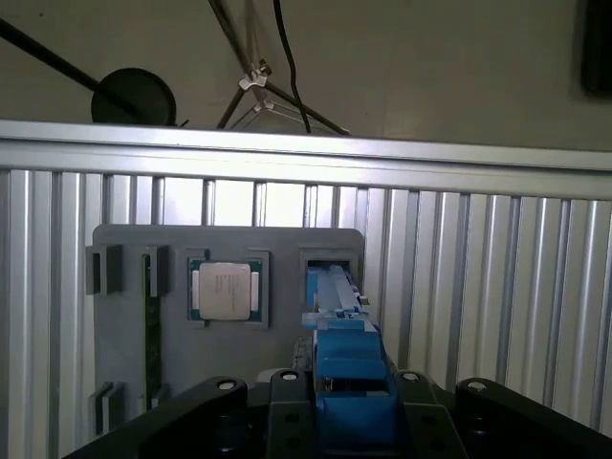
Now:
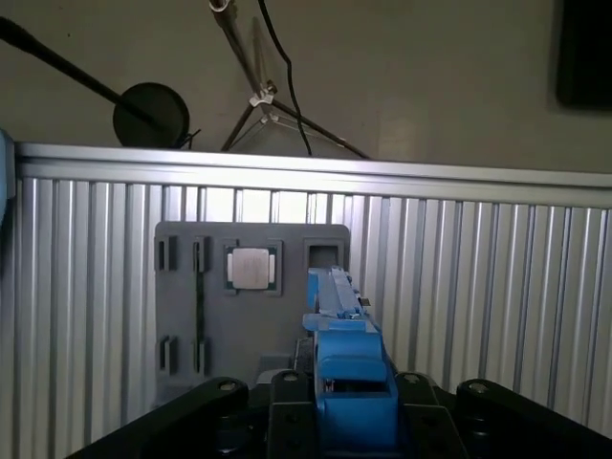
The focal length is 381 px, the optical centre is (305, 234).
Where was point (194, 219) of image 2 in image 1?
[148, 222]
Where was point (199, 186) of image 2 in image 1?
[155, 176]
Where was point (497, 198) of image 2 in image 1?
[566, 192]
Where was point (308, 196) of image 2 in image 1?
[306, 189]
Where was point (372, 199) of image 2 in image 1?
[394, 194]
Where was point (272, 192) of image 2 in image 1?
[255, 184]
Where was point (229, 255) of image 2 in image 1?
[195, 273]
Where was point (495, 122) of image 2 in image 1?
[514, 113]
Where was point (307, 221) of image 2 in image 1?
[305, 224]
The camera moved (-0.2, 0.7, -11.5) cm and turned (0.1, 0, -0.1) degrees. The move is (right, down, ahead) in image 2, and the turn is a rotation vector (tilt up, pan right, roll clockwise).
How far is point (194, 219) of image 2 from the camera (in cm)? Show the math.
Same point in image 1: (148, 222)
Lens distortion: small
Corrected for the turn = (148, 222) rotated by (-0.1, 0, 0.1) degrees = (148, 222)
Shift in x = 148 - 194 = -46 px
Pixels from centre = 148 - 305 = -157 px
Depth = (focal length · move right - pixels from centre · move ahead) / shift = (381 · (-0.2) - (-157) · (-11.5)) / (-46) = (-76.2 - 1805.5) / (-46) = -1881.7 / (-46) = 40.9 cm
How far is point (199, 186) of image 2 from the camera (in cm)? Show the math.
Same point in image 1: (155, 176)
Lens distortion: small
Corrected for the turn = (155, 176) rotated by (-0.1, 0, 0.1) degrees = (155, 176)
Shift in x = 155 - 199 = -44 px
Pixels from centre = 155 - 305 = -150 px
Depth = (focal length · move right - pixels from centre · move ahead) / shift = (381 · (-0.2) - (-150) · (-11.5)) / (-44) = (-76.2 - 1725) / (-44) = -1801.2 / (-44) = 40.9 cm
